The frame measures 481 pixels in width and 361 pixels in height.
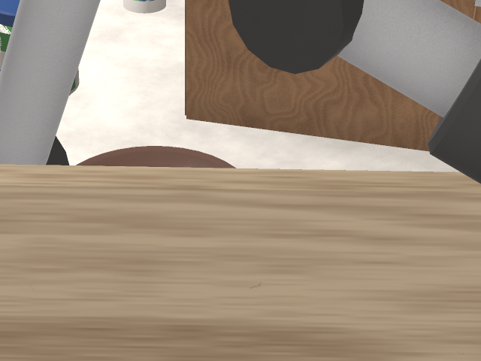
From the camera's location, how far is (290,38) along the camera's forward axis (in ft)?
1.566

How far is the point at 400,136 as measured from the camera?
3.743 ft

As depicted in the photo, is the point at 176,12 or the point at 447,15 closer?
the point at 447,15

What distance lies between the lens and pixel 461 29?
0.473 metres

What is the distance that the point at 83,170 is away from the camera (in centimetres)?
59.9

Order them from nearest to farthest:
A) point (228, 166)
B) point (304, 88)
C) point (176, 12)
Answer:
point (228, 166) < point (304, 88) < point (176, 12)

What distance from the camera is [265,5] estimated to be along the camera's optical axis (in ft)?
1.564

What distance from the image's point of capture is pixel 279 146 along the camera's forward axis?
45.03 inches

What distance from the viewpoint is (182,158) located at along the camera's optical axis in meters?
1.086

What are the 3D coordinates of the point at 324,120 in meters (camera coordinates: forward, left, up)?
(1.151, -0.080, 0.057)

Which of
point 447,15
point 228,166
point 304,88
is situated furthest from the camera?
point 304,88

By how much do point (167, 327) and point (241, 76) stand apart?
1.799 ft

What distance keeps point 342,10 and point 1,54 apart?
765 mm

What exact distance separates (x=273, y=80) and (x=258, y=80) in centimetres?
1.4

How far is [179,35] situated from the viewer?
1.354m

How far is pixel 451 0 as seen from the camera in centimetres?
106.2

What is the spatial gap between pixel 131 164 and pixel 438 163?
11.20 inches

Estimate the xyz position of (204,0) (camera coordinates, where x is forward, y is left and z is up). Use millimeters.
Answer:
(1118, 34, 166)

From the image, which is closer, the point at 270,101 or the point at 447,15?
the point at 447,15

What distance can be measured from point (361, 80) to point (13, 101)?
51.3 centimetres

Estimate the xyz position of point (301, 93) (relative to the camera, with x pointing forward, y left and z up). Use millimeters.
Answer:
(1142, -58, 82)
